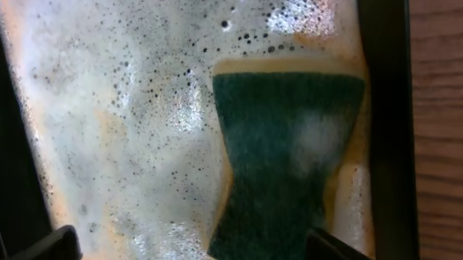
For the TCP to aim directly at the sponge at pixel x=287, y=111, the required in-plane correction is 0.04 m right and 0.04 m up.
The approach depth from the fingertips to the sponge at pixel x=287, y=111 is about 0.03 m.
